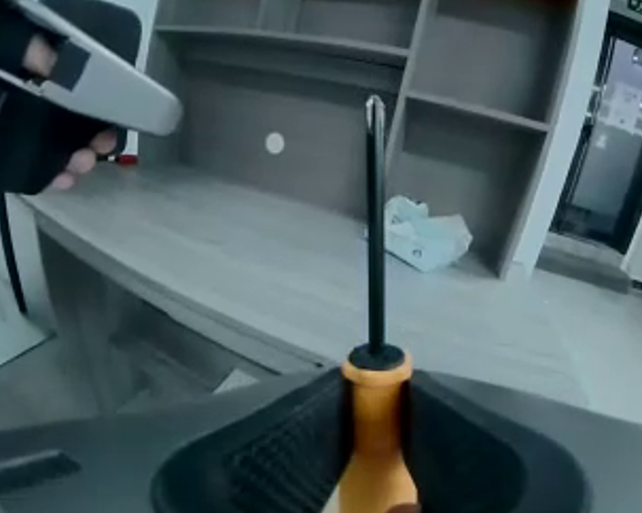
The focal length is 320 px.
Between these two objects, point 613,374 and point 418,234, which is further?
point 613,374

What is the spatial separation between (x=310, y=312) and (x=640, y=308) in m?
3.405

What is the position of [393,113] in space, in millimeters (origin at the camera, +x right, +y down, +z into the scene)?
(142, -295, 602)

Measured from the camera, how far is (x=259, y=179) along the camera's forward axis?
0.780 m

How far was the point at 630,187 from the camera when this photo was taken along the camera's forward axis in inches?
89.68

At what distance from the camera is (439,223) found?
534mm

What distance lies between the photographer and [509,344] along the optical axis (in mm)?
336

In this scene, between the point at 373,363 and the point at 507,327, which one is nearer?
the point at 373,363

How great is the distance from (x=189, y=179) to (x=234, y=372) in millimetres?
486

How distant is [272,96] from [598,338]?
235.2 centimetres

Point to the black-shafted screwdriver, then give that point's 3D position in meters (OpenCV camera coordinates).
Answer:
[376, 450], at (0.018, 0.071, 0.108)

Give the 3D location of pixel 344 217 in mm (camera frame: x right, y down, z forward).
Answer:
(48, -84, 678)

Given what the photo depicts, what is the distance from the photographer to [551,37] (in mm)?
417

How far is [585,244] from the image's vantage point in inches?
103.33

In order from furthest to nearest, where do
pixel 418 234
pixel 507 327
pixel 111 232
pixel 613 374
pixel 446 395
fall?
1. pixel 613 374
2. pixel 418 234
3. pixel 111 232
4. pixel 507 327
5. pixel 446 395

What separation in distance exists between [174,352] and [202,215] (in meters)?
0.465

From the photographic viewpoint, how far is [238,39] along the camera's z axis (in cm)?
59.9

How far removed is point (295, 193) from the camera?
0.753 m
